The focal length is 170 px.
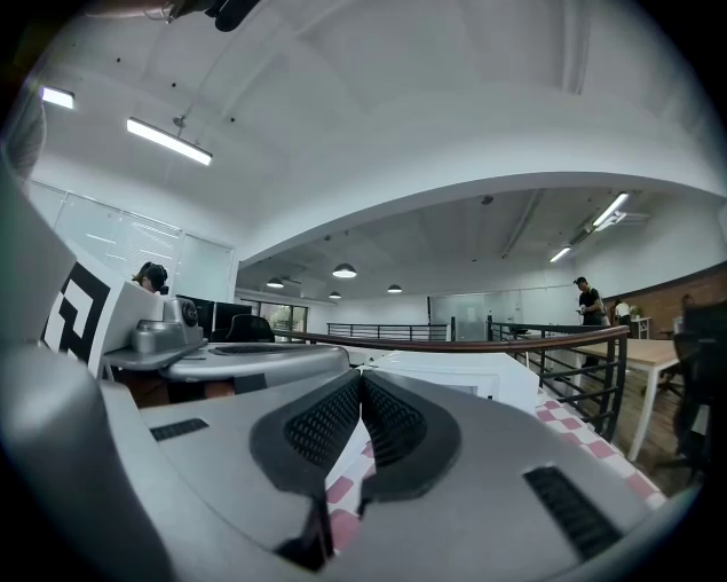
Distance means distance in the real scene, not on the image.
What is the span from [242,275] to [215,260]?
103.28 inches

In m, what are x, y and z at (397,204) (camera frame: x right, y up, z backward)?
(0.310, 0.782, -1.441)

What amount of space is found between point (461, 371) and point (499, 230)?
14.960 feet

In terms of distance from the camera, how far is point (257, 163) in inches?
91.34

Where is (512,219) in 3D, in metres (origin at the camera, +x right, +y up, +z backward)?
(3.255, 1.552, -2.895)

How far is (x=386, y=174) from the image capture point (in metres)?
1.48

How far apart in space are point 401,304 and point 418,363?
5573mm

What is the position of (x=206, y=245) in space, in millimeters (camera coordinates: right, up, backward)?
(-2709, 768, -2317)

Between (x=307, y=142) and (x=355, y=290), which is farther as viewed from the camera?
(x=355, y=290)

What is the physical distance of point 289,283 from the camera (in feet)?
18.35

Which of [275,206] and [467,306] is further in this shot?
[467,306]

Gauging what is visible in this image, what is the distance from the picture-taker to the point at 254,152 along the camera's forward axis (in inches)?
83.32

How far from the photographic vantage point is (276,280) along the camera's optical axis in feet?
16.76

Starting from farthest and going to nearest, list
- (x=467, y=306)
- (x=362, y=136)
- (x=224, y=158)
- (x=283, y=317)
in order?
(x=283, y=317), (x=467, y=306), (x=224, y=158), (x=362, y=136)

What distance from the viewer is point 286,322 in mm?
6153

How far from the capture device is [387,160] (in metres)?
1.51

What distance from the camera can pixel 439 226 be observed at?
11.816 feet

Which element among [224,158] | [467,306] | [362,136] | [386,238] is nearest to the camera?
[362,136]

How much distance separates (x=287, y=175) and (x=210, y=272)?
7.020 ft

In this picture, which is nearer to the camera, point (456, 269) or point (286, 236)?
point (286, 236)

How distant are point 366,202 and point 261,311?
5.54 m

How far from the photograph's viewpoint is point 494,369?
0.36 meters

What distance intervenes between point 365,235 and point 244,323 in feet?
11.87
